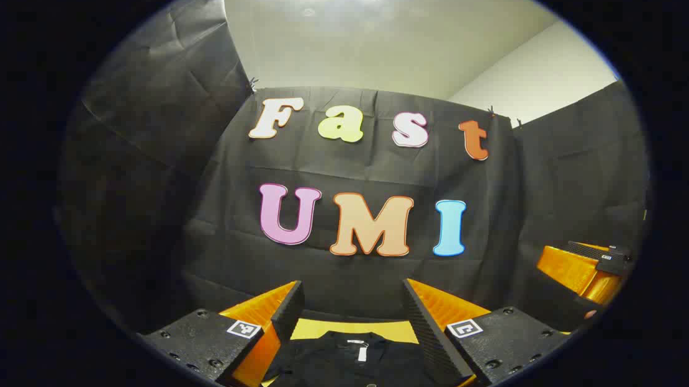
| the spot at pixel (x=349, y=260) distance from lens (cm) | 75 |
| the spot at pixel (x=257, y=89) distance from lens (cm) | 107 |
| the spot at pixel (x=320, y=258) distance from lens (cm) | 76 |
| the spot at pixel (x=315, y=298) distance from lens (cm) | 71 |
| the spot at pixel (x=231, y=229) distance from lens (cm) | 80 |
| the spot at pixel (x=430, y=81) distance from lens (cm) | 189 |
